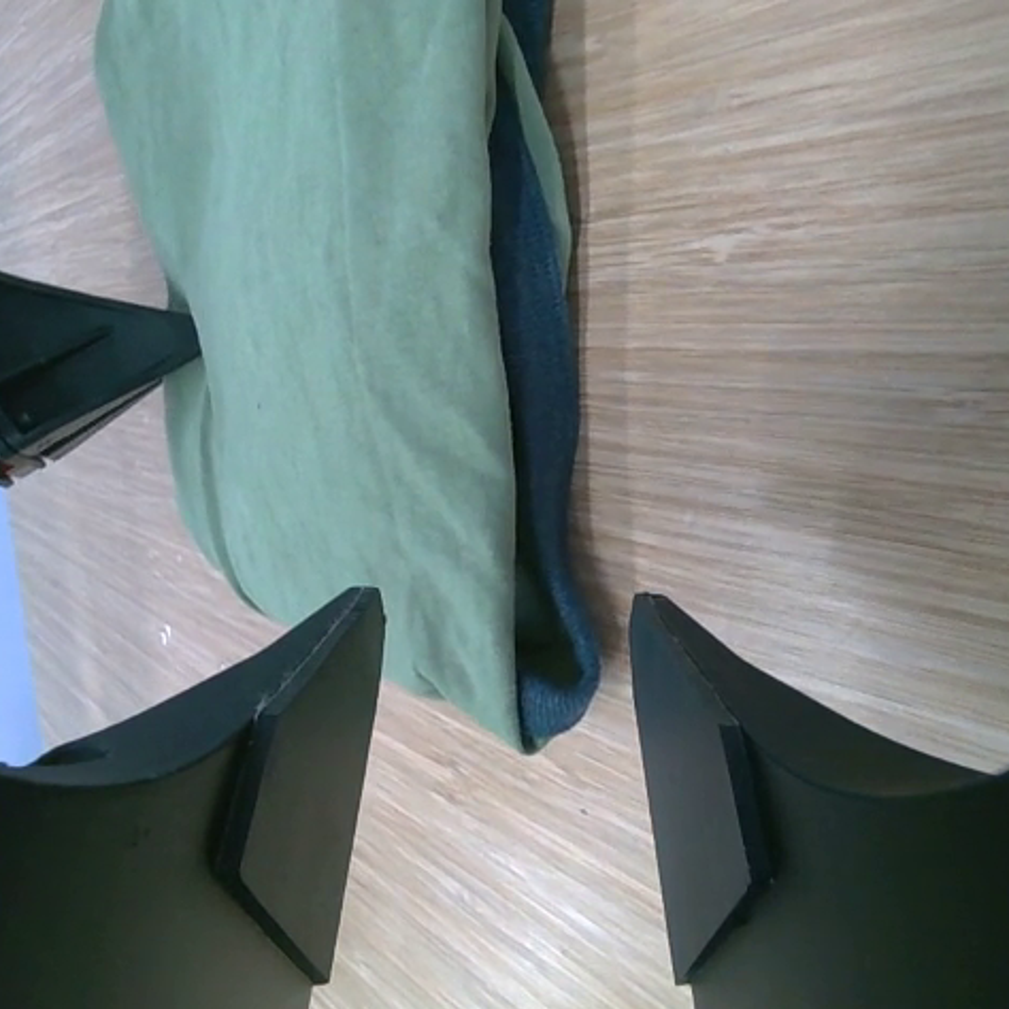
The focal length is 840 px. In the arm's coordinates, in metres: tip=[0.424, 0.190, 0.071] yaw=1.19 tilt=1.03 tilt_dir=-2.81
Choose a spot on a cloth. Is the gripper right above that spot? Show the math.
Cloth: at (303, 139)
Going straight down, the gripper lands at: (685, 564)
Error right in the image ≈ -0.110 m
Error up in the image ≈ 0.105 m
Image right, in the arm's axes = (cos(yaw), sin(yaw)) = (cos(1.19), sin(1.19)) = (0.372, 0.928)
Image up, in the arm's axes = (-sin(yaw), cos(yaw)) = (-0.928, 0.372)
Move = error right × image right + error up × image up = -0.110 × (0.372, 0.928) + 0.105 × (-0.928, 0.372) = (-0.138, -0.063) m
Target = tip + move = (0.424, 0.190) + (-0.138, -0.063) = (0.286, 0.127) m
Distance to move = √((-0.138)² + (-0.063)²) = 0.152 m
Lined up (within 0.02 m)? 0.152 ≥ 0.02, so no
